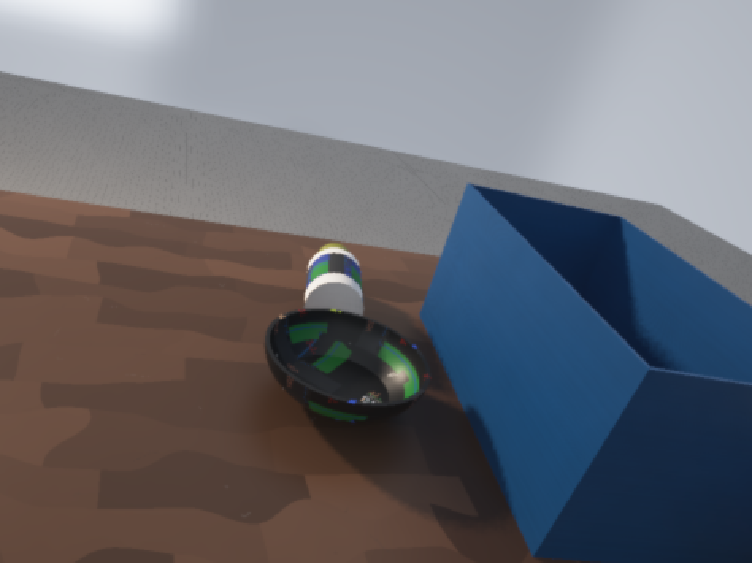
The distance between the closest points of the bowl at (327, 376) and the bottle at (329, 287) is 2.1 cm.
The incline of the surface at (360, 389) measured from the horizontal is 0 degrees.
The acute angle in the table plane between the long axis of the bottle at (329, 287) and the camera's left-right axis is 86 degrees.
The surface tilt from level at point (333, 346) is 43 degrees.
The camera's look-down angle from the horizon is 23 degrees.
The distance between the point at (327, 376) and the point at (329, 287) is 7.4 cm.
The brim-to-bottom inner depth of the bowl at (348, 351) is 2.6 cm.
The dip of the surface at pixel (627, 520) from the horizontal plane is 90 degrees.
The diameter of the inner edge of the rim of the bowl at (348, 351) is 9.9 cm.
